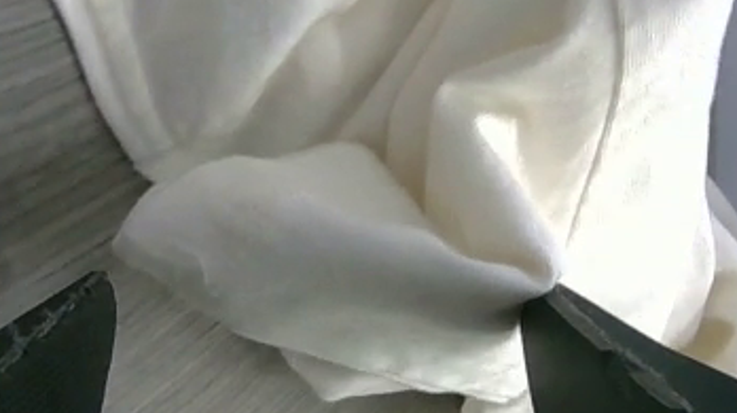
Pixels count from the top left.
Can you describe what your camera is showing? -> A crumpled off-white cloth lies on a grey, streaky surface, with one of my dark gripper fingers touching it and the other off to the left.
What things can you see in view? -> I can see a cloth, the surface it lies on, and the two dark fingers of my gripper.
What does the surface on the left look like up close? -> It is grey with fine, streaky lines like wood grain.
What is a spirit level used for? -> Checking if a surface is level
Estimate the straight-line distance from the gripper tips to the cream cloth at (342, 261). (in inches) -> 0.4 in.
